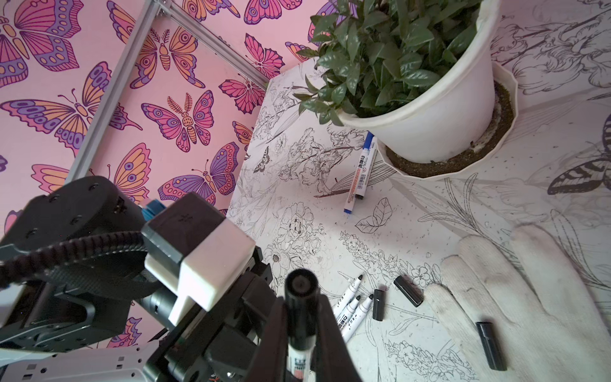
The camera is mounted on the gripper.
Depth estimate for the white plastic plant pot at (503, 76), please. -> 25.3 centimeters
Depth estimate for the black pen cap at (302, 291), please. -> 7.5 centimeters
Depth estimate for the glove, please. -> 18.1 centimeters
Give me the width of the black pen cap at (302, 291), please. -> 1.1 centimeters
how far away is the white plastic plant pot at (503, 76) from the glove at (552, 335) -> 25.1 centimeters
